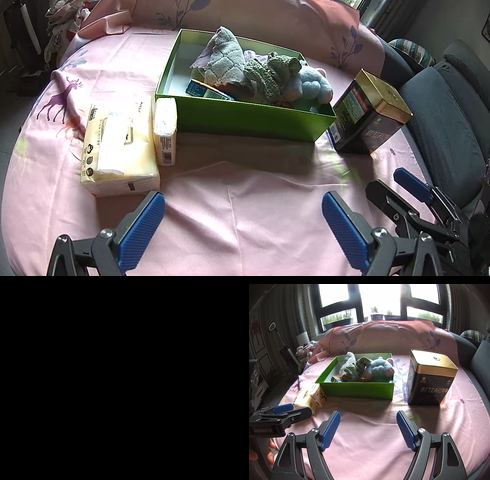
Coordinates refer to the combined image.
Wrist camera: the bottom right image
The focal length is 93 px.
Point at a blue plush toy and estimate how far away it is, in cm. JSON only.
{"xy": [380, 370], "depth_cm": 27.0}
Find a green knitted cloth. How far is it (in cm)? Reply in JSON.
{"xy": [357, 368], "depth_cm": 28.8}
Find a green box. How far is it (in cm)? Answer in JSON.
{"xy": [357, 389], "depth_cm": 28.7}
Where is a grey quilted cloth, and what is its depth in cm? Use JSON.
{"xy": [347, 360], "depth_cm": 35.9}
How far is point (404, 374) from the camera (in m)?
0.384
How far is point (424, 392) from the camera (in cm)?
22.3
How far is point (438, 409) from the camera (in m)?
0.235
